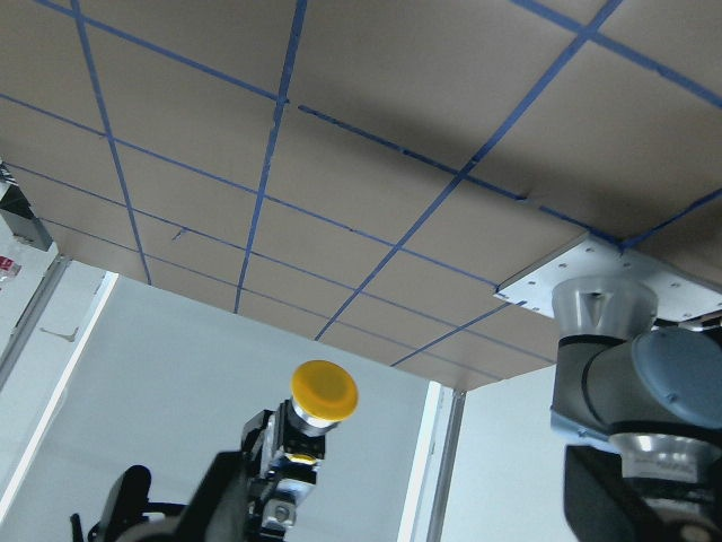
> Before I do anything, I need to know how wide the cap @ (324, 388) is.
about 0.043 m
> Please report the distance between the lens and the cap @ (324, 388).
about 0.327 m
